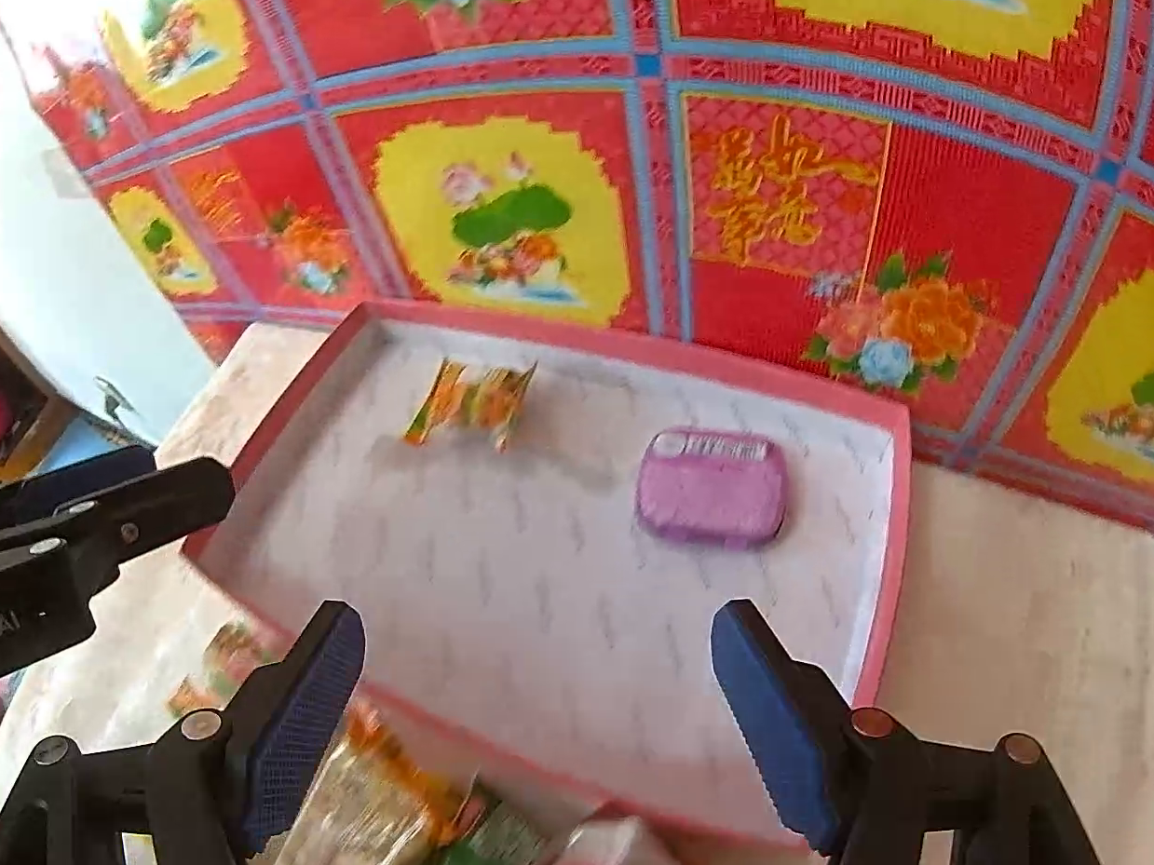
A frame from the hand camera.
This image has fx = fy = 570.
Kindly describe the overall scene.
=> A shallow box with a white interior and a pink rim rests on a pale surface and holds a purple case and a colourful wrapped item. Several more wrapped items lie in front of the box, near the black gripper with blue finger pads. Behind the box is a red covering decorated with flowers, yellow panels and Chinese characters.
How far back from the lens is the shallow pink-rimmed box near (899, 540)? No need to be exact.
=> 17 centimeters.
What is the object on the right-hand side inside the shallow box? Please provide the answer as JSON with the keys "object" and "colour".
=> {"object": "small rounded rectangular case", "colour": "purple"}
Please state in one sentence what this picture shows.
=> The picture shows a gripper with blue-padded fingers above a shallow box containing two small items, with a brightly patterned red covering behind it.
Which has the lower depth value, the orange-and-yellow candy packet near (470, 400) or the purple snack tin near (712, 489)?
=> The purple snack tin.
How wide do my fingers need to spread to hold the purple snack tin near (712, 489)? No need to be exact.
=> 6 centimeters.
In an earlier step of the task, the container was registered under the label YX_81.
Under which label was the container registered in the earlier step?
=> The container was registered under the label YX_81.
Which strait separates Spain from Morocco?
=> The Strait of Gibraltar
